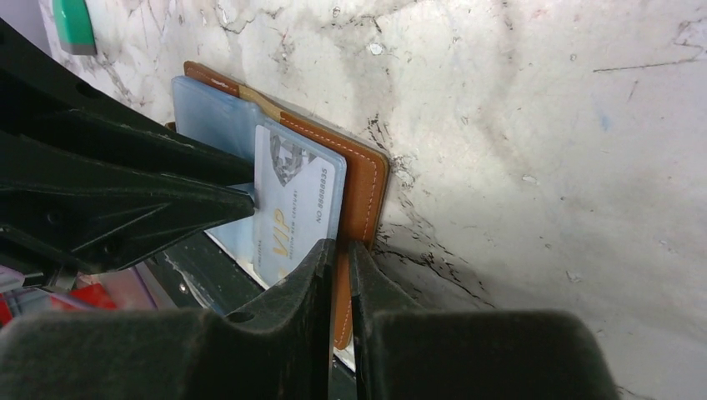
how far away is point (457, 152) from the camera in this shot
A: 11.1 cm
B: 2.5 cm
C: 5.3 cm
A
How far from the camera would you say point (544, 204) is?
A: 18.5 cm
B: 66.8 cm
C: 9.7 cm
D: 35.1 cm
C
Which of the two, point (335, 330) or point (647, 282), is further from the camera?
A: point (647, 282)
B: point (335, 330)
B
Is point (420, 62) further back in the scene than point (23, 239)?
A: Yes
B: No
B
